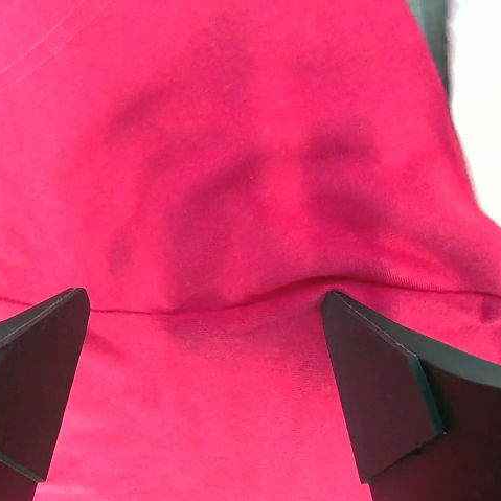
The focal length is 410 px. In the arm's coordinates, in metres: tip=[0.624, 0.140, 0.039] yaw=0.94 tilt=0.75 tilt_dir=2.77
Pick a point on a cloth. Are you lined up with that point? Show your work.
Cloth: at (211, 164)
Where the gripper would land if it went straight down: (208, 293)
Gap right in the picture ≈ 0.001 m
Gap up in the picture ≈ 0.049 m
Picture right, in the arm's axes = (cos(yaw), sin(yaw)) = (cos(0.94), sin(0.94)) = (0.590, 0.808)
Picture up, in the arm's axes = (-sin(yaw), cos(yaw)) = (-0.808, 0.590)
Move = gap right × picture right + gap up × picture up = 0.001 × (0.590, 0.808) + 0.049 × (-0.808, 0.590) = (-0.039, 0.030) m
New position = tip + move = (0.624, 0.140) + (-0.039, 0.030) = (0.585, 0.170) m
Distance to move = √((-0.039)² + 0.030²) = 0.049 m
Lined up (within 0.02 m)? 0.049 ≥ 0.02, so no
